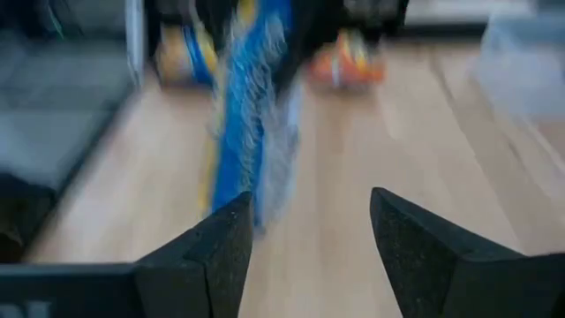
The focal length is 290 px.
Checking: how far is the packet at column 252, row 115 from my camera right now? 145 mm
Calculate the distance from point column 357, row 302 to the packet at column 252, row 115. 183 mm
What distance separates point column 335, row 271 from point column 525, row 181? 236 mm
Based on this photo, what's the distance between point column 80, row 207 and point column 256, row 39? 285 mm
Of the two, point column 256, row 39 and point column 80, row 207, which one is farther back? point column 80, row 207
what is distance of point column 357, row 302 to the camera 235 mm
